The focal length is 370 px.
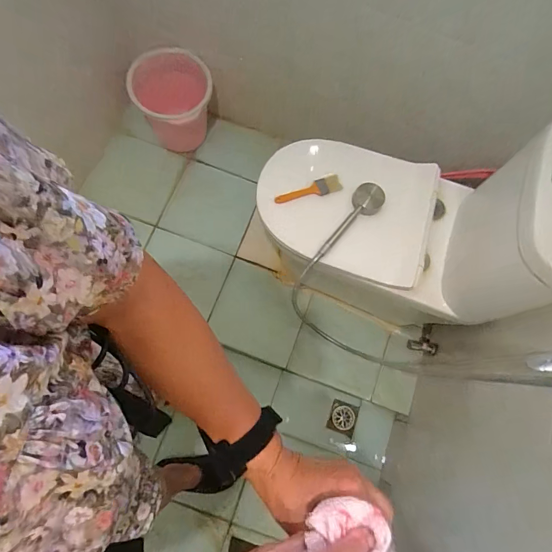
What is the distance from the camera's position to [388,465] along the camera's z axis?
1.219 meters

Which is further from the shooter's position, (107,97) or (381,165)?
(107,97)

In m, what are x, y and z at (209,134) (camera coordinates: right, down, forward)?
(-0.283, -0.602, 1.602)

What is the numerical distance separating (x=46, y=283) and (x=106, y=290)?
5.9 cm

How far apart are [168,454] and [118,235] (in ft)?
3.708

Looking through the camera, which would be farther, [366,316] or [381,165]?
[366,316]

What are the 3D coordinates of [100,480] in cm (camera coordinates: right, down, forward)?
(-11.9, 13.8, 25.3)

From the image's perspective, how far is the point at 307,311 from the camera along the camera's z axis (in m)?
1.306

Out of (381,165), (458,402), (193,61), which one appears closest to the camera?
(381,165)

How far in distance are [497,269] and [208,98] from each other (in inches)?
45.97

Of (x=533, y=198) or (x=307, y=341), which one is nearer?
(x=533, y=198)

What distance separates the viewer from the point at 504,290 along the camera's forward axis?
35.89 inches

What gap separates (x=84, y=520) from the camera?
26.6cm

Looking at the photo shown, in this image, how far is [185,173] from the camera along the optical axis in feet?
4.606

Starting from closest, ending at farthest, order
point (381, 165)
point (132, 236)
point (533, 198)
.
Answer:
1. point (132, 236)
2. point (533, 198)
3. point (381, 165)

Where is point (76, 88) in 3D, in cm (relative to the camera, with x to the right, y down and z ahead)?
(-68.7, -64.6, 130.8)

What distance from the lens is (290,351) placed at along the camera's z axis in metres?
1.260

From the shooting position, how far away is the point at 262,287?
1.279 metres

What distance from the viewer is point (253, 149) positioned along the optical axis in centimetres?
162.7

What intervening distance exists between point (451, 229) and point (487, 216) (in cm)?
9.1

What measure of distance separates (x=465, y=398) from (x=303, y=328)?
0.528 m

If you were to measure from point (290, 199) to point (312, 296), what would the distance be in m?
0.416

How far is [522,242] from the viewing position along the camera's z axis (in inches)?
27.23
